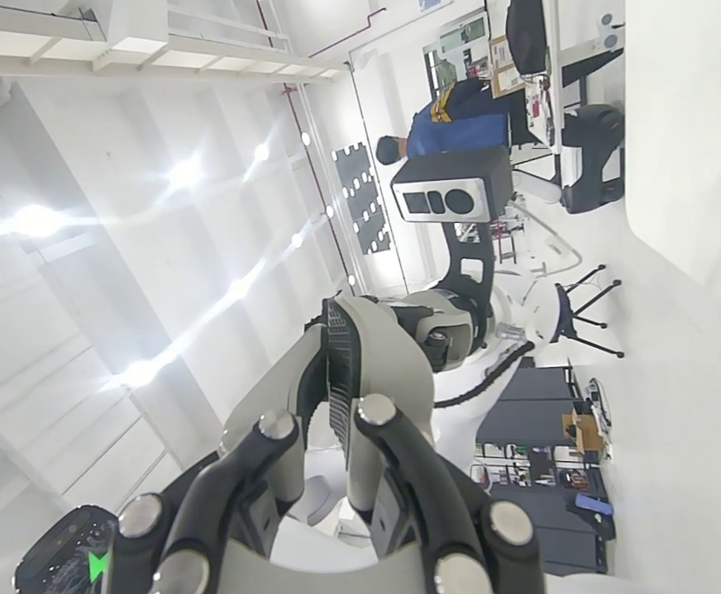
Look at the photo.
> What depth would a depth sensor at the camera report for point [264, 574]?
0.06 meters or so.
> Looking at this photo, what's the depth of point [201, 498]?
I'd estimate 0.07 meters.
> Is point [93, 408] less than 5 meters from the camera?
yes
> Who's farther from the camera here, point [583, 383] or point [47, 235]?
Point [583, 383], by depth.
> Which is nearest the camera out of point [133, 396] and point [184, 349]?
Point [133, 396] is nearer.
> Let me check the distance from point [264, 574] to point [583, 383].
About 5.13 meters, straight-line.
